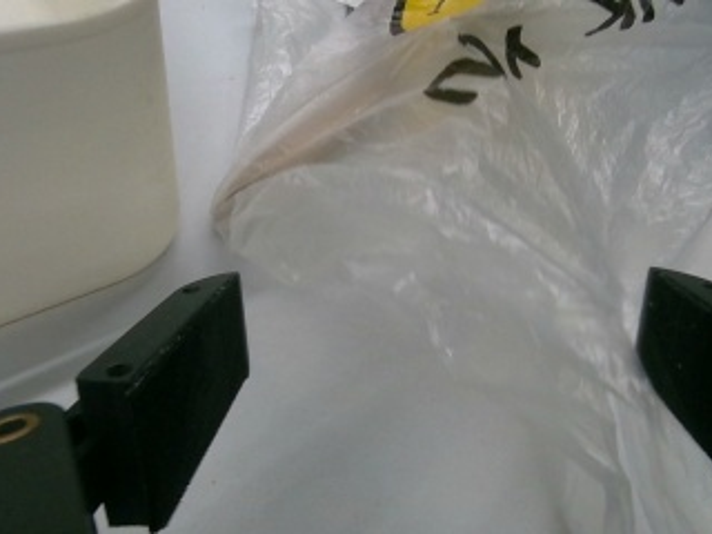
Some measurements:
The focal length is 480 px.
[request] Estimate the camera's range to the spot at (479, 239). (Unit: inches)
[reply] 8.2 in
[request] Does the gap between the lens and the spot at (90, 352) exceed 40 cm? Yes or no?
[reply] No
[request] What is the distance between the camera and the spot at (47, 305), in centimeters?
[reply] 16.4 cm
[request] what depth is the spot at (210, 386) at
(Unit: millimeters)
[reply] 87 mm
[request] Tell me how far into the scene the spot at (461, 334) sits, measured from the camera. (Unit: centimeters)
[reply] 18.3 cm
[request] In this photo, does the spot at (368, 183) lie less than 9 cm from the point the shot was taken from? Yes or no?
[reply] No
